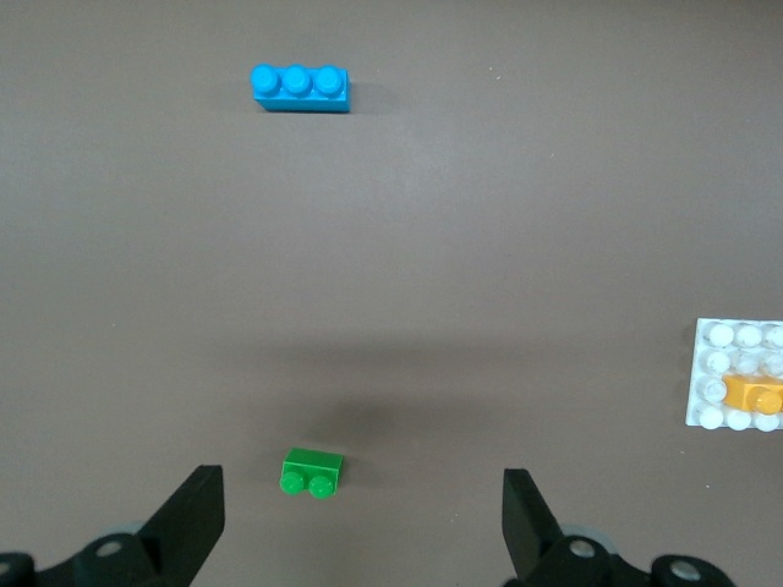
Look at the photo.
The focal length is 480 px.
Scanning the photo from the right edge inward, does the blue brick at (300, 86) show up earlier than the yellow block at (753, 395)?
no
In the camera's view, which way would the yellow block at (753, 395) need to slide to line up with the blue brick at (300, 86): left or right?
left
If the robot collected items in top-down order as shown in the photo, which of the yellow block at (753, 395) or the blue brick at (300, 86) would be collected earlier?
the blue brick
